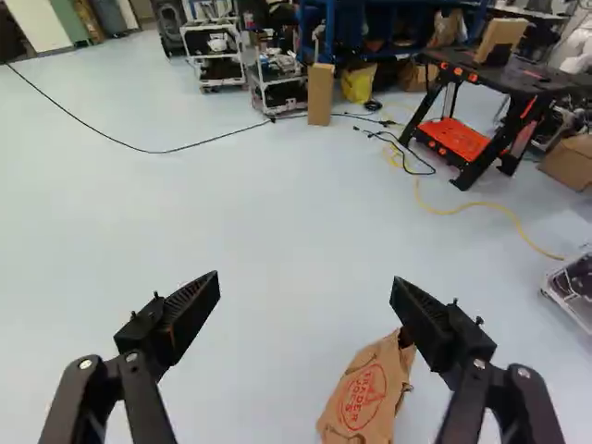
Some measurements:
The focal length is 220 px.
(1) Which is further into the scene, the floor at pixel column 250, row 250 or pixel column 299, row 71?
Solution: pixel column 299, row 71
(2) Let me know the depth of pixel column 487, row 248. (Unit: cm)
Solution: ~115.8 centimeters
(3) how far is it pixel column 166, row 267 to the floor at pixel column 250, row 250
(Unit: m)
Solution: ~0.415 meters
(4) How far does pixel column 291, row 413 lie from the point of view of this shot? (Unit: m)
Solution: ~0.745 meters
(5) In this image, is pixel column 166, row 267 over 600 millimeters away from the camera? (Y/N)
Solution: Y
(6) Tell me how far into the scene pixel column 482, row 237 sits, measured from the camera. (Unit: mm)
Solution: ~1205 millimeters
